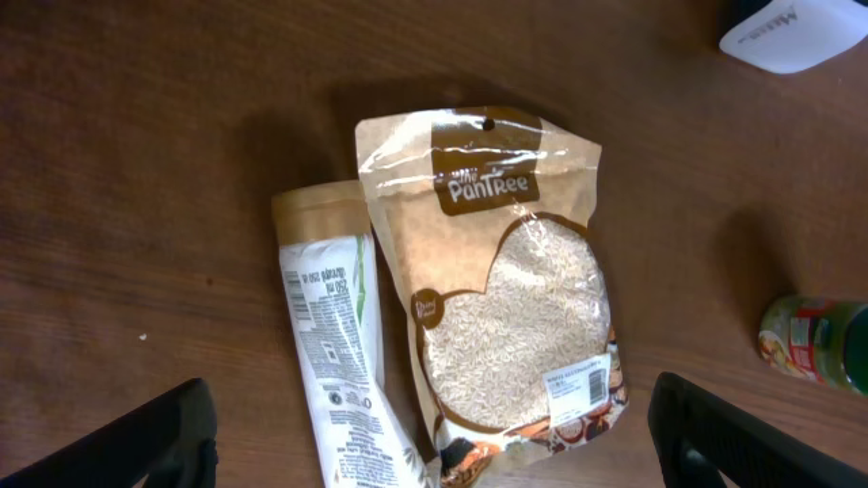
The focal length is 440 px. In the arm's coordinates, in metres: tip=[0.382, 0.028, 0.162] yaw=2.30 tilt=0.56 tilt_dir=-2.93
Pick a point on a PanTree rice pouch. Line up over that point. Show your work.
PanTree rice pouch: at (478, 175)
Where the gripper would land: (357, 320)
Offset right in the image: about 0.078 m
Offset up in the image: about 0.081 m
Image right, in the arm's axes = (cos(yaw), sin(yaw)) = (cos(2.30), sin(2.30)) = (-0.666, 0.746)
Image up, in the arm's axes = (-sin(yaw), cos(yaw)) = (-0.746, -0.666)
Move = offset right * image right + offset up * image up = 0.078 * (-0.666, 0.746) + 0.081 * (-0.746, -0.666) = (-0.112, 0.004) m
Goal = tip + move = (0.382, 0.028) + (-0.112, 0.004) = (0.270, 0.032) m
Length of the move = sqrt((-0.112)^2 + 0.004^2) = 0.112 m
Already lined up (within 0.02 m)? 0.112 >= 0.02, so no
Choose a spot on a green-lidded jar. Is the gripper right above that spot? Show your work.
Green-lidded jar: at (815, 327)
Where the gripper would land: (357, 320)
Offset right in the image: about 0.339 m
Offset up in the image: about -0.020 m
Image right, in the arm's axes = (cos(yaw), sin(yaw)) = (cos(2.30), sin(2.30)) = (-0.666, 0.746)
Image up, in the arm's axes = (-sin(yaw), cos(yaw)) = (-0.746, -0.666)
Move = offset right * image right + offset up * image up = 0.339 * (-0.666, 0.746) + (-0.020) * (-0.746, -0.666) = (-0.211, 0.266) m
Goal = tip + move = (0.382, 0.028) + (-0.211, 0.266) = (0.171, 0.294) m
Length of the move = sqrt((-0.211)^2 + 0.266^2) = 0.340 m
Lined up (within 0.02 m)? 0.340 >= 0.02, so no
